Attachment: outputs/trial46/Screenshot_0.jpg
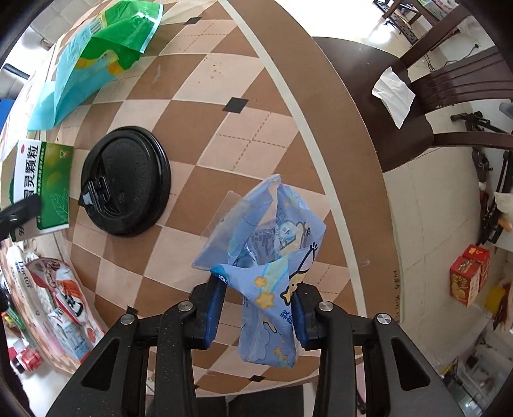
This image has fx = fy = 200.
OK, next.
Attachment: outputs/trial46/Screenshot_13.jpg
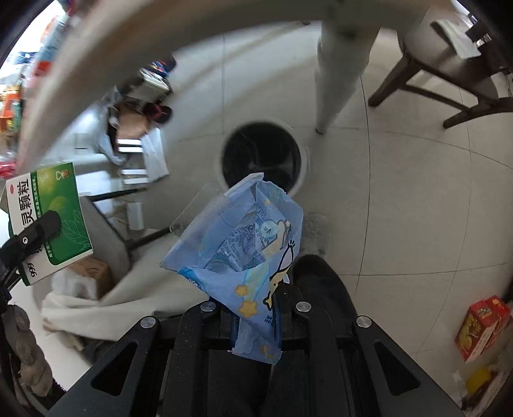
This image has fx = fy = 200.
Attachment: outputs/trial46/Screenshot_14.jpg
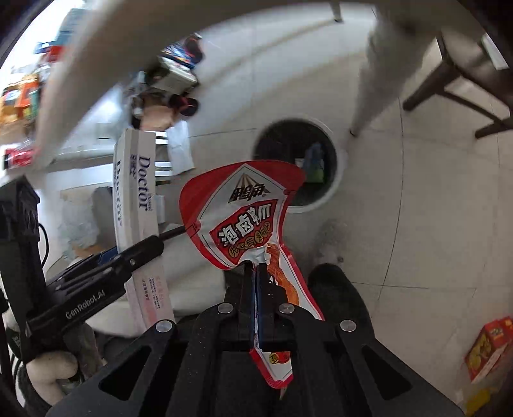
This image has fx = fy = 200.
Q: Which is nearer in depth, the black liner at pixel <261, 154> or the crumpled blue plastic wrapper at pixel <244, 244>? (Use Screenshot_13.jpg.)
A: The crumpled blue plastic wrapper.
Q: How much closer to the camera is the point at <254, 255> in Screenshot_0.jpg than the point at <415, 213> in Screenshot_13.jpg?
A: 20.2 inches.
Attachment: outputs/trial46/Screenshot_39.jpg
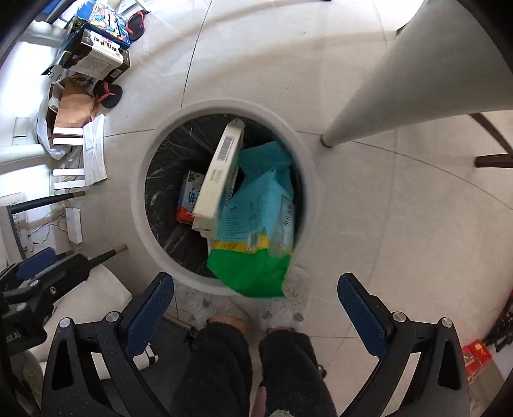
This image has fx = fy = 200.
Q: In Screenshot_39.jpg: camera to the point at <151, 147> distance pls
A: Approx. 8.3 inches.
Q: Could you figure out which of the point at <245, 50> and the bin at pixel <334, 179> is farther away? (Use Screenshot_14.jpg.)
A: The point at <245, 50>.
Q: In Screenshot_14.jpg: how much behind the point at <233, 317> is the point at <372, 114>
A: Approx. 9.9 inches.
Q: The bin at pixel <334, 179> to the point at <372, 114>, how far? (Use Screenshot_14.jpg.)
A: Approx. 7.0 inches.
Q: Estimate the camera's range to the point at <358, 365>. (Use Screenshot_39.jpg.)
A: Approx. 20.2 inches.
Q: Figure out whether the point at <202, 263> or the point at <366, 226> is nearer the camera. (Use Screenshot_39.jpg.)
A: The point at <202, 263>.
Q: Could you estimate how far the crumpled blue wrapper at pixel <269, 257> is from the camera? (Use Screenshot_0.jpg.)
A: Approx. 3.8 inches.
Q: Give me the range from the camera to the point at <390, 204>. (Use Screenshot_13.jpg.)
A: Approx. 25.2 inches.
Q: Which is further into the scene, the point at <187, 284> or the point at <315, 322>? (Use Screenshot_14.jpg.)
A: The point at <187, 284>.
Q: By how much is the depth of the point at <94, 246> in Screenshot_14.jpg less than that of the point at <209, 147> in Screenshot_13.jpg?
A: 9.6 inches.
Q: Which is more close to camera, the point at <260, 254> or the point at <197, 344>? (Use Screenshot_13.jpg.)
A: The point at <197, 344>.
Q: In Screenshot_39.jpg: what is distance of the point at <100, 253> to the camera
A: Approx. 23.7 inches.
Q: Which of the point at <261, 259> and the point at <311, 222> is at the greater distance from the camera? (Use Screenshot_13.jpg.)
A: The point at <311, 222>.
